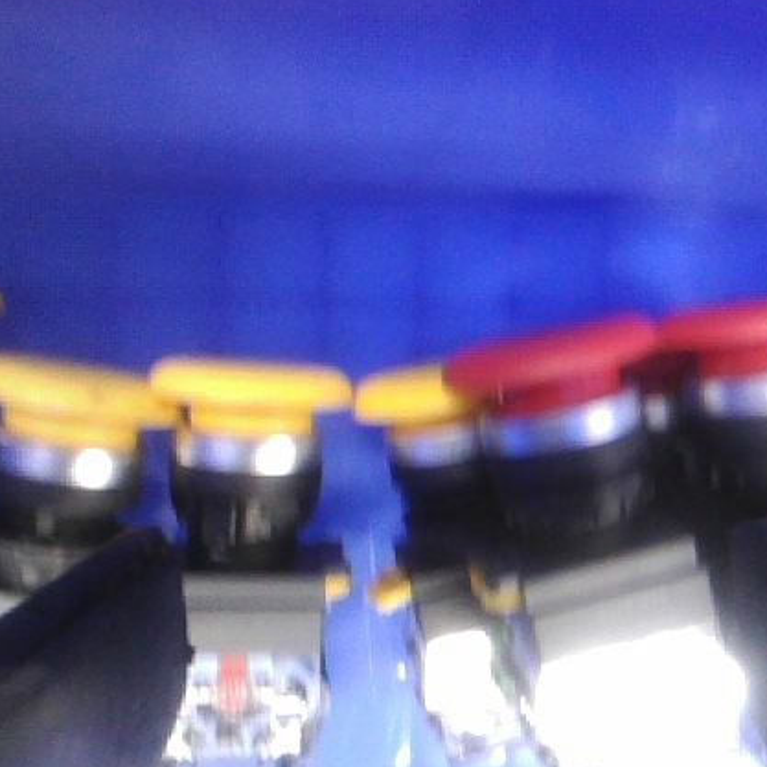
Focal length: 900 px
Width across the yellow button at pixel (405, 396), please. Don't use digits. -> One centimetre.
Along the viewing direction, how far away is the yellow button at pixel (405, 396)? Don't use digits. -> Seventeen centimetres.
